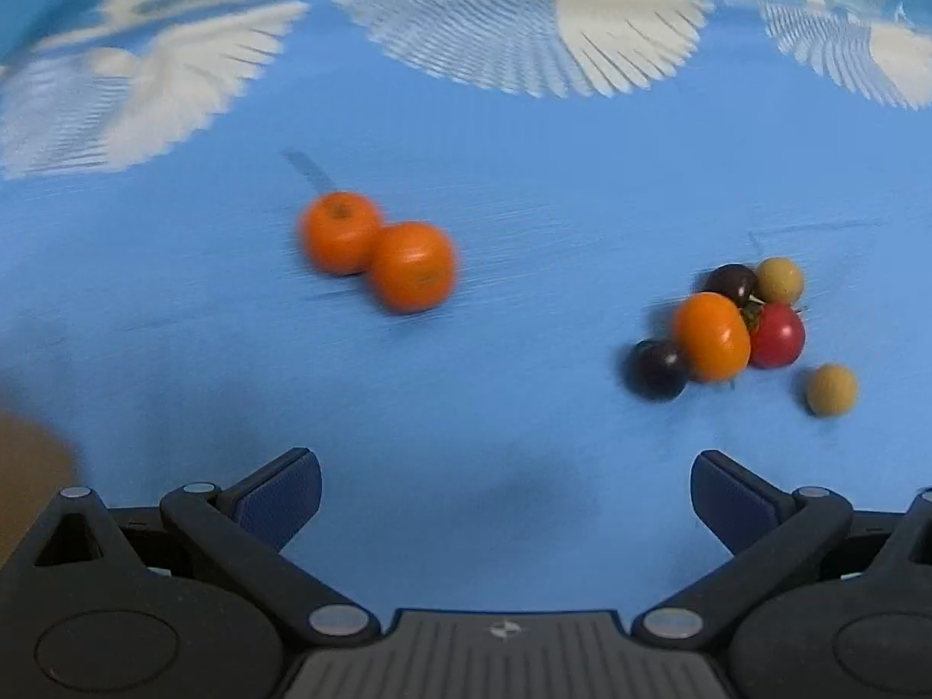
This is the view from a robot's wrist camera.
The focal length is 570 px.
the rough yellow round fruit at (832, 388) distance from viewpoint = 23 centimeters
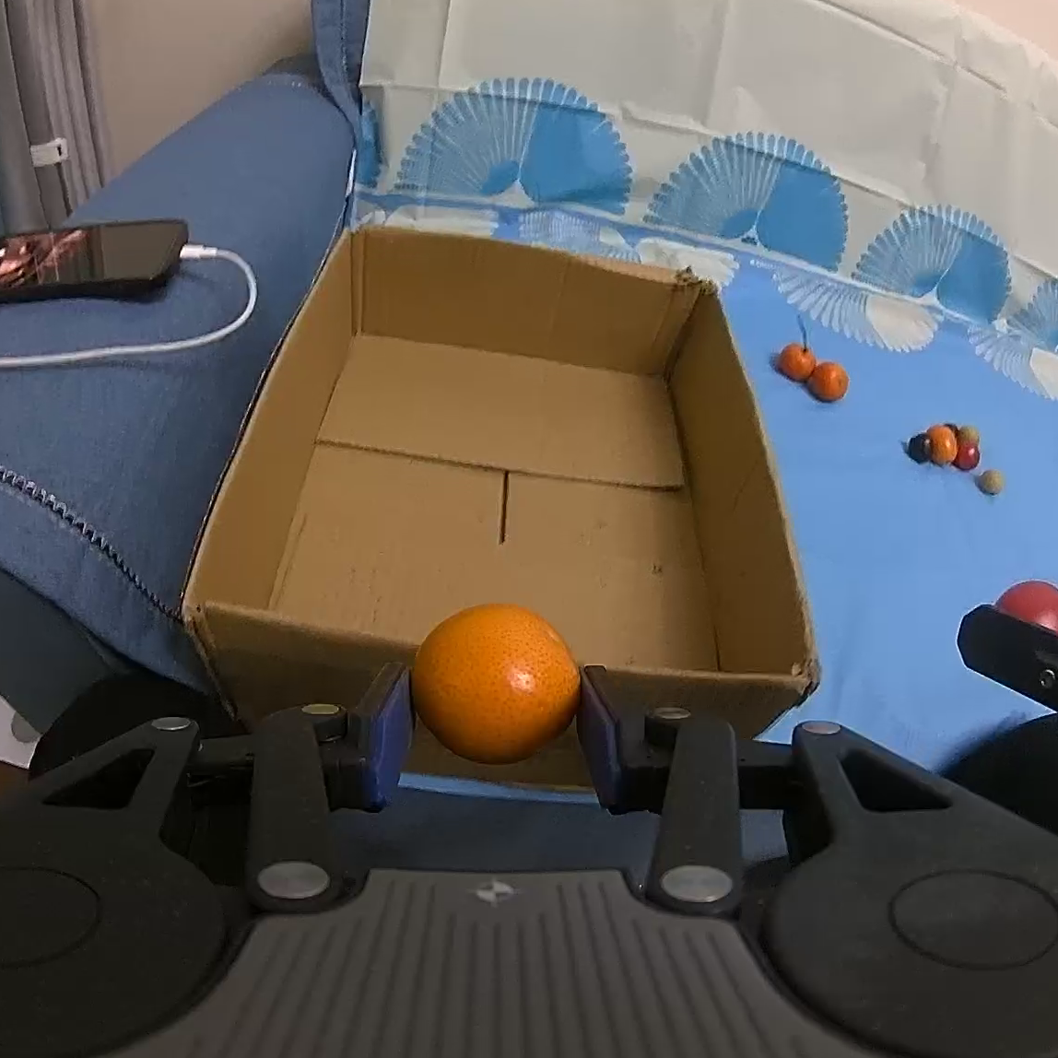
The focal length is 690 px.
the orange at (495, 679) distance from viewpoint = 13 centimeters
